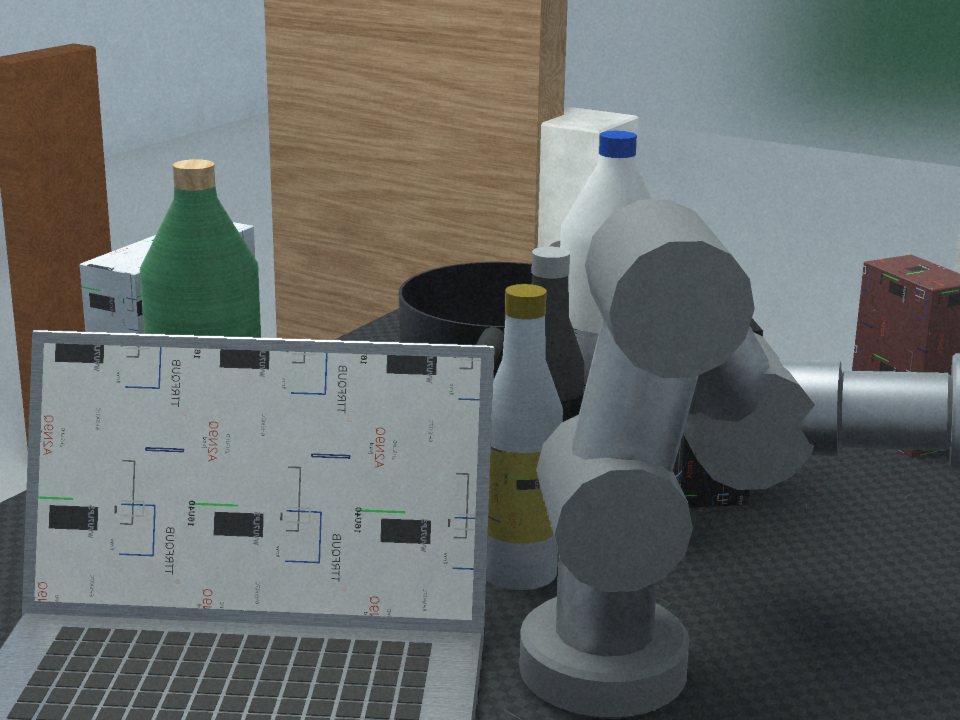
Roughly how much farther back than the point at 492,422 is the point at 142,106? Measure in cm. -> The point at 142,106 is 449.2 centimeters farther back.
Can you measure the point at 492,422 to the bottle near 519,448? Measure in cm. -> Just about 2.8 centimeters.
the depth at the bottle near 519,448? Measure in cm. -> Its depth is about 109.9 centimeters.
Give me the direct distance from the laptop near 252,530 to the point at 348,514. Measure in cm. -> ~7.0 centimeters
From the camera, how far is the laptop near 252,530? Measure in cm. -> Estimated at 106.9 centimeters.
